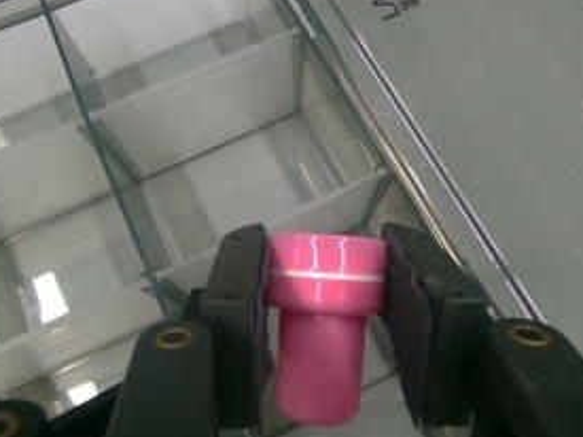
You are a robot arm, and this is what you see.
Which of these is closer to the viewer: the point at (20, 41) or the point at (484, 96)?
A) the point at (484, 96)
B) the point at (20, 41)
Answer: B)
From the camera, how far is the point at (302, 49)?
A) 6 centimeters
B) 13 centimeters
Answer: B)
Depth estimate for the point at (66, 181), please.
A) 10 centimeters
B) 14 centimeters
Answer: B)
